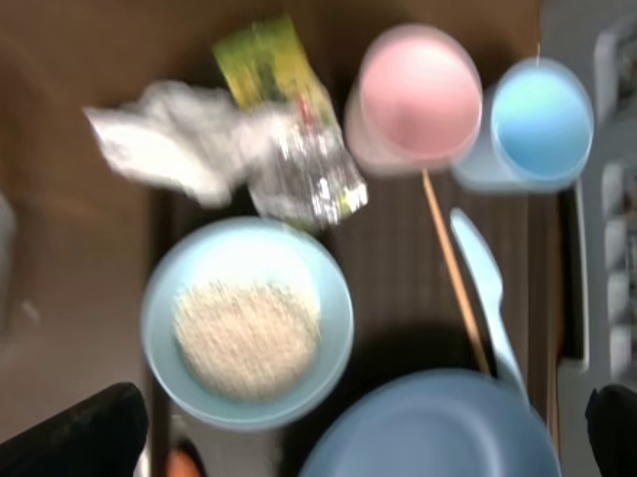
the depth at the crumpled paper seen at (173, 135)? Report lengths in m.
about 0.298 metres

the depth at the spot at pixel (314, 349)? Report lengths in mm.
about 312 millimetres

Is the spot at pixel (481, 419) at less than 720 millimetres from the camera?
yes

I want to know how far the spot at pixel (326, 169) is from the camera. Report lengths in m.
about 0.326 metres

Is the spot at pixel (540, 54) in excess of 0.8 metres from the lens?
no

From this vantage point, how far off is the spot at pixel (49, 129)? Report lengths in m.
about 0.312 metres

